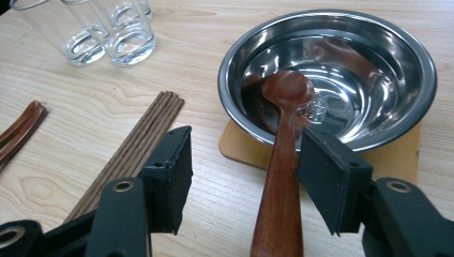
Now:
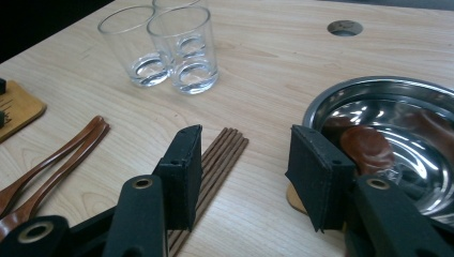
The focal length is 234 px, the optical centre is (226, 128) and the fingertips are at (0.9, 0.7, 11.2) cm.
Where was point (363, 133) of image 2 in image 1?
[284, 78]
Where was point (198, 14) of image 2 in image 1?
out of view
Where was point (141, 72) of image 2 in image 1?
[78, 50]
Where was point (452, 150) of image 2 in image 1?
[362, 68]
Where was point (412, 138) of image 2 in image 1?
[328, 68]
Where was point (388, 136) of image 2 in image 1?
[307, 73]
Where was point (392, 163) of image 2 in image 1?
[317, 98]
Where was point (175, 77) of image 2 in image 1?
[110, 50]
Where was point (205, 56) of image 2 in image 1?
[141, 24]
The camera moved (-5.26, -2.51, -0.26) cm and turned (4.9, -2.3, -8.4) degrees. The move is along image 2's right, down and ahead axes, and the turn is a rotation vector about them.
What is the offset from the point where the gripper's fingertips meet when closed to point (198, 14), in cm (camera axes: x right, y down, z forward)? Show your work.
Same point in image 1: out of view, so can't triangulate
Depth ≈ 27.9 cm
Right of the camera = (x − centre x) × depth ÷ focal length = (198 − 226) × 27.9 ÷ 234 = -3.3 cm
Down from the camera = (y − centre y) × depth ÷ focal length = (14 − 128) × 27.9 ÷ 234 = -13.6 cm
From the fingertips = (right, down, depth) − fingertips = (-3.3, -13.6, 27.9) − (0.9, 0.7, 11.2) = (-4.2, -14.3, 16.7) cm
Between the fingers? no
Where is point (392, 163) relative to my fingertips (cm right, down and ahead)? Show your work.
Same point in image 1: (317, 98)
Lens distortion: small
Without the rotation = (317, 98) rotated by (-4.9, 2.3, 8.4) degrees = (329, 132)
Shift in x = 329 − 392 = -63 px
Pixels from centre = 329 − 226 = 103 px
Depth = (focal length × move right − pixels from centre × move ahead) ÷ shift = (234 × (-5.26) − 103 × (-0.26)) ÷ (-63) = (-1230.84 − (-26.78)) ÷ (-63) = -1204.06 ÷ (-63) = 19.1 cm
Right of the camera ≈ 13.8 cm
Down from the camera ≈ 2.9 cm
From the fingertips = (right, down, depth) − fingertips = (13.8, 2.9, 19.1) − (0.9, 0.7, 11.2) = (12.9, 2.2, 7.9) cm
Between the fingers? no
